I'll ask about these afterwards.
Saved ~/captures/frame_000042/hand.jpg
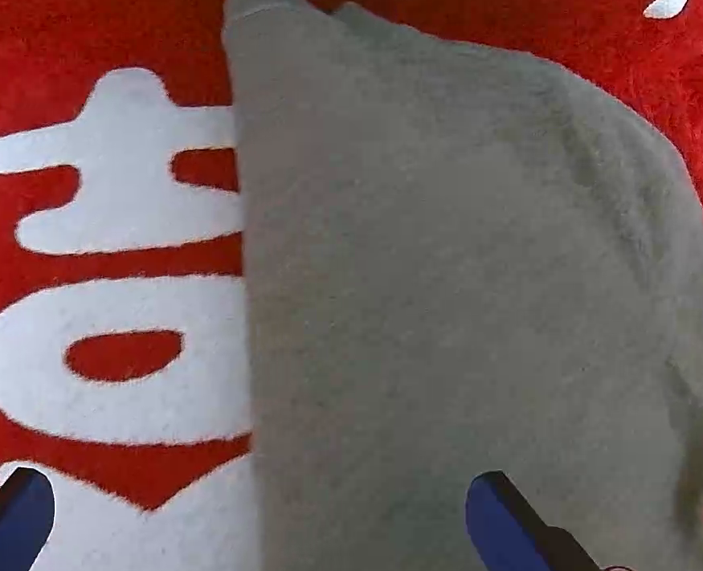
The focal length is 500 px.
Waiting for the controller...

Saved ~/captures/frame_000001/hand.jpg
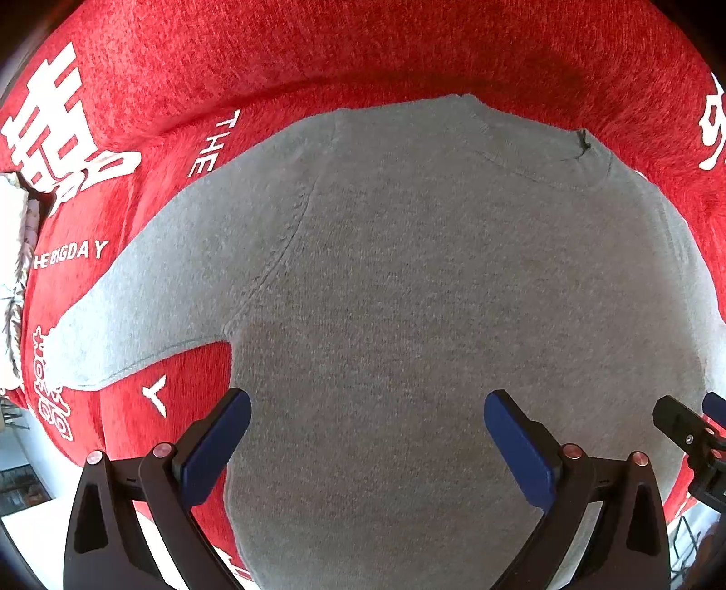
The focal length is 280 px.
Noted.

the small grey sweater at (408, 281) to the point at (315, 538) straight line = 18.6 cm.
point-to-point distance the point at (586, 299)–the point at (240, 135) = 32.3 cm.
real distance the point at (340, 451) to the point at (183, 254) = 18.9 cm.
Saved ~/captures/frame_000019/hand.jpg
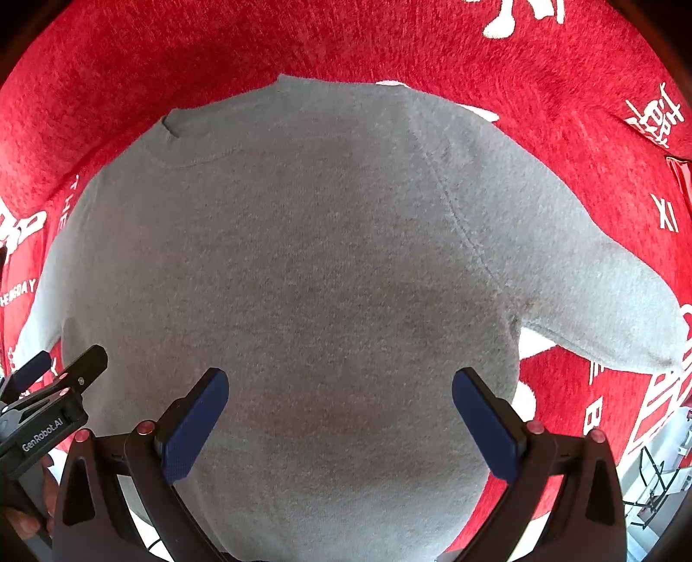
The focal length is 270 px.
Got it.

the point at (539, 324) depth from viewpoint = 15.8 cm.
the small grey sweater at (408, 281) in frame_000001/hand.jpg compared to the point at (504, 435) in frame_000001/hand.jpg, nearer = The point at (504, 435) in frame_000001/hand.jpg.
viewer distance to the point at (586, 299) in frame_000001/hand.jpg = 14.8 cm.
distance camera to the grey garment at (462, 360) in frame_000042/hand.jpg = 15.1 cm.
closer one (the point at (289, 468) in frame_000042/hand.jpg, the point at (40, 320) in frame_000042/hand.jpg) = The point at (289, 468) in frame_000042/hand.jpg.
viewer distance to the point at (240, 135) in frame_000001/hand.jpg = 21.5 cm.
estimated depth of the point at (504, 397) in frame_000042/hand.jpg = 15.0 cm.
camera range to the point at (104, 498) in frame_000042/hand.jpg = 15.3 cm.
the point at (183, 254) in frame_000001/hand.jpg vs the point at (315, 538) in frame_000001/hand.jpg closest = The point at (315, 538) in frame_000001/hand.jpg.
